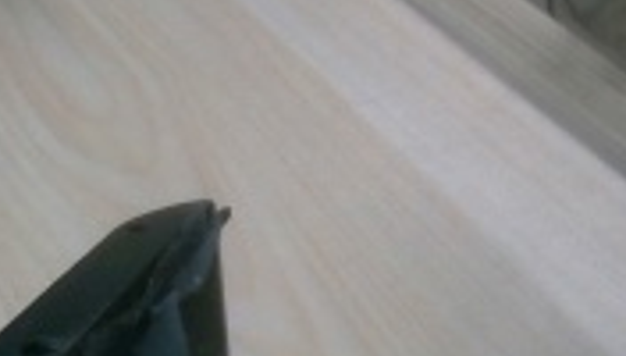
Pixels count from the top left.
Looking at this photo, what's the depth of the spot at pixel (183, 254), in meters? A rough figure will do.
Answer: 0.09
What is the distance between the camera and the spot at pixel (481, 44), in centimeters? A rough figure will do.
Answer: 19
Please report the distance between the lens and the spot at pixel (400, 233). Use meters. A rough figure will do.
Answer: 0.17
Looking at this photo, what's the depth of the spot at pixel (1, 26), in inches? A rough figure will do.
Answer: 10
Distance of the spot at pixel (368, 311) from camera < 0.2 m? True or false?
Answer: true
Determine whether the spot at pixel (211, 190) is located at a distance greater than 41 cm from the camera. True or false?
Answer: false
